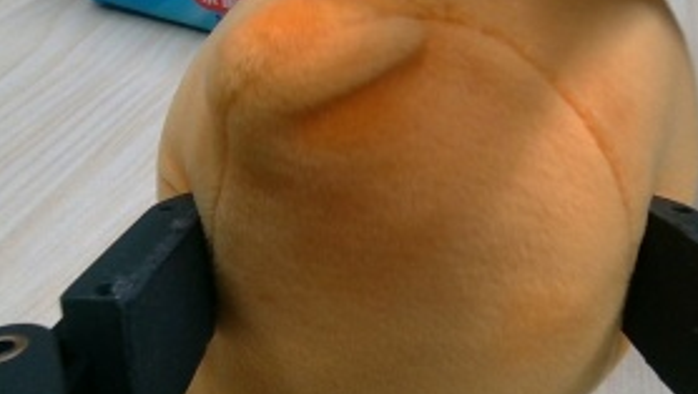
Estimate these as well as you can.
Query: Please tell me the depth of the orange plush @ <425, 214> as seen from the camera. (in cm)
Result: About 6.8 cm.
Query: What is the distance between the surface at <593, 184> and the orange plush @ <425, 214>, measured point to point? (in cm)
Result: About 2.3 cm.
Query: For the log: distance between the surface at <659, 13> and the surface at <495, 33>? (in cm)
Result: About 3.0 cm.
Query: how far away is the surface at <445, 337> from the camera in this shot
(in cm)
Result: About 7.2 cm.
